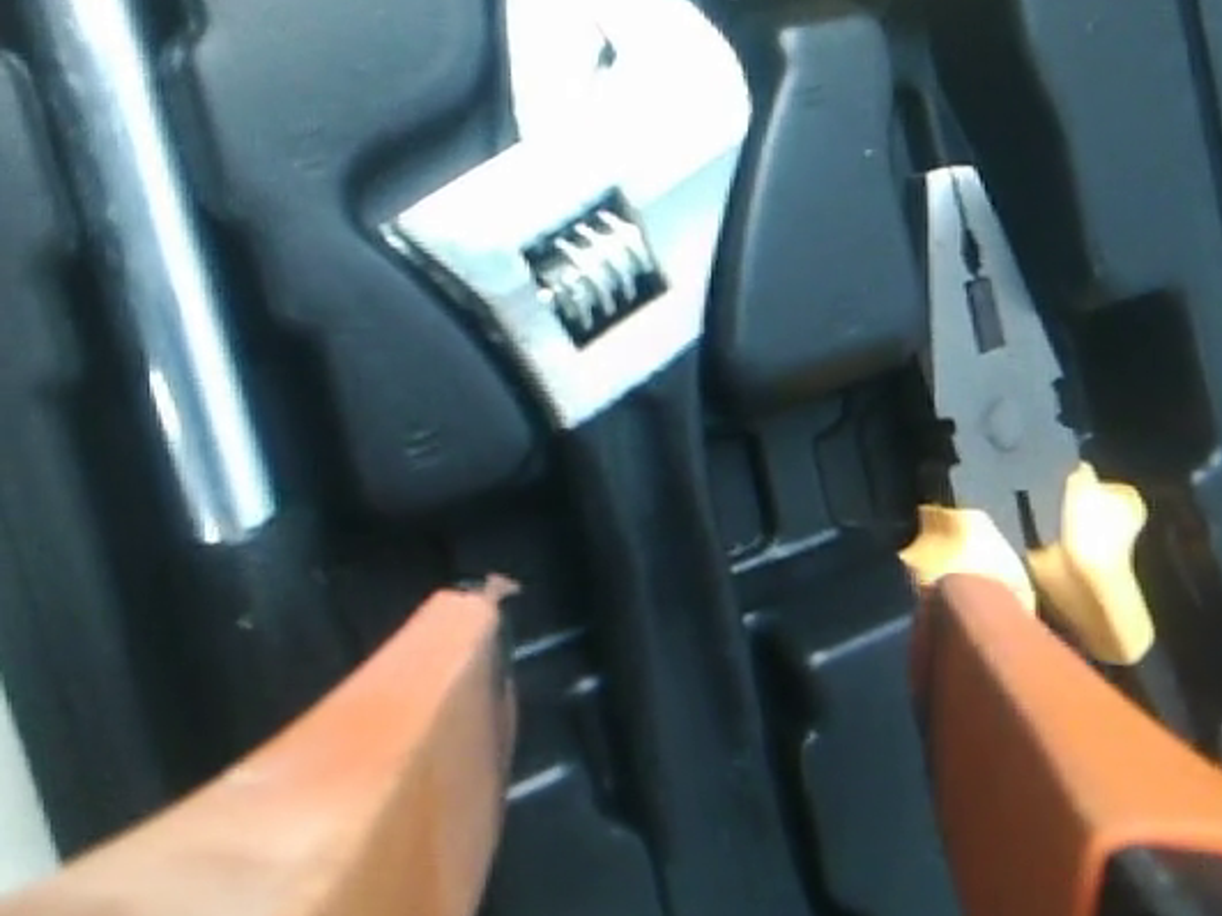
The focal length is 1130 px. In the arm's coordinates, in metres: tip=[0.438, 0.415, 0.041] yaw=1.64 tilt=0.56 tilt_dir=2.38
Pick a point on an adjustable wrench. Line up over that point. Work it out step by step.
Adjustable wrench: pixel (576, 240)
Where the gripper would land: (647, 613)
Error right in the image ~ -0.011 m
Error up in the image ~ 0.046 m
Image right, in the arm's axes = (cos(yaw), sin(yaw)) = (cos(1.64), sin(1.64)) = (-0.069, 0.998)
Image up, in the arm's axes = (-sin(yaw), cos(yaw)) = (-0.998, -0.069)
Move = error right * image right + error up * image up = -0.011 * (-0.069, 0.998) + 0.046 * (-0.998, -0.069) = (-0.045, -0.014) m
Target = tip + move = (0.438, 0.415) + (-0.045, -0.014) = (0.393, 0.401) m
Distance to move = sqrt((-0.045)**2 + (-0.014)**2) = 0.047 m
Lined up before the move (within 0.02 m)? 0.047 >= 0.02, so no
